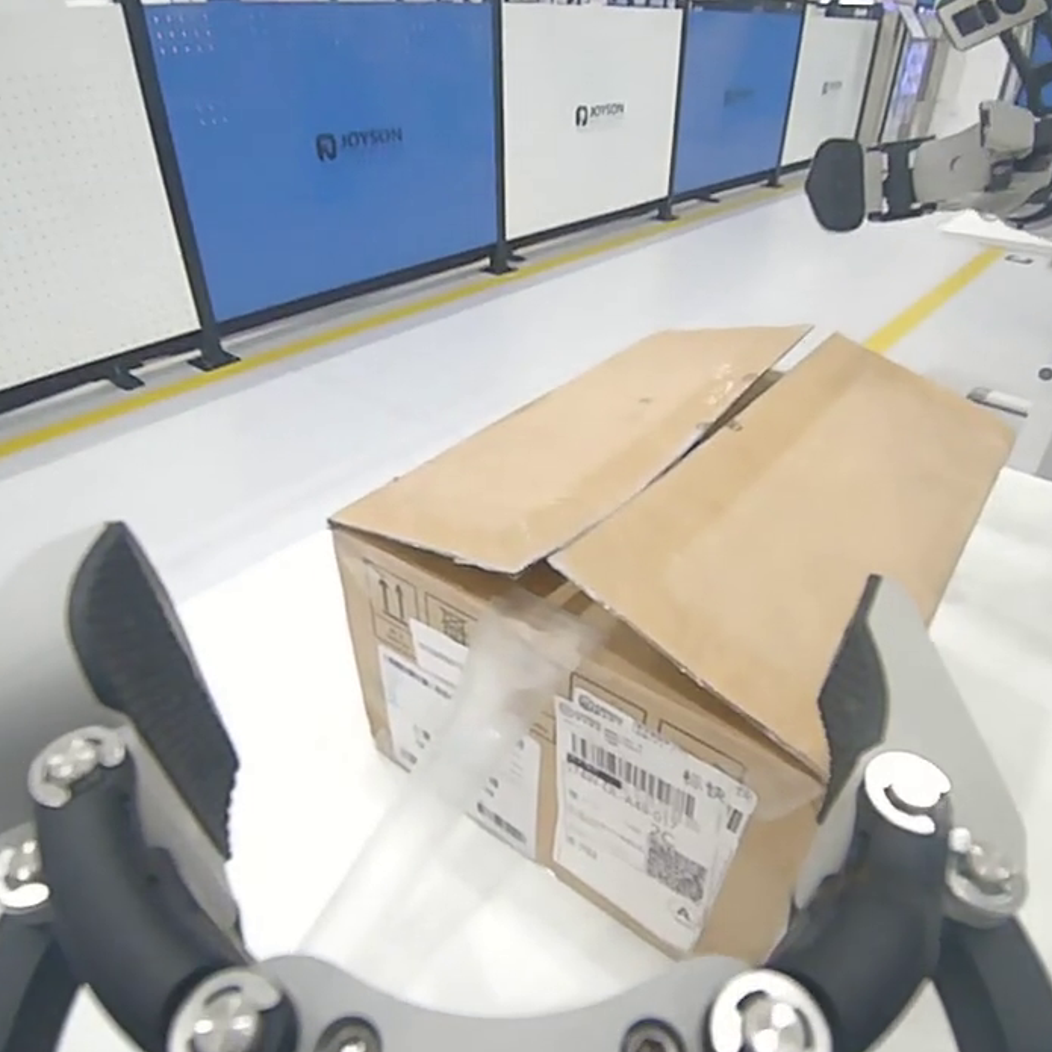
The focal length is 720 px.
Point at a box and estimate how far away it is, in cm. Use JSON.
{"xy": [709, 503], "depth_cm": 29.9}
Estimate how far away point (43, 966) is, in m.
0.073
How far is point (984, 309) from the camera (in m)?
2.917
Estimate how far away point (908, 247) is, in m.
3.635
